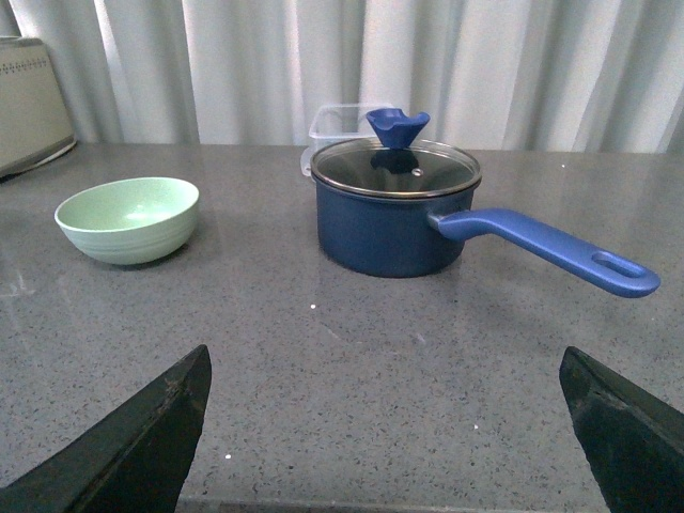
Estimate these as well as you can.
> Work out how far the surface at (74, 289) is from the surface at (594, 162).
As the crow flies, the surface at (74, 289) to the surface at (594, 162) is 0.795 m.
> Tell me the distance between the camera and the surface at (546, 24).
The scene depth at the surface at (546, 24) is 0.691 m.
> Depth to the surface at (192, 297), please.
The camera sees the surface at (192, 297) at a depth of 0.389 m.
> What's the depth to the surface at (74, 289)?
From where the picture was taken, the surface at (74, 289) is about 0.401 m away.
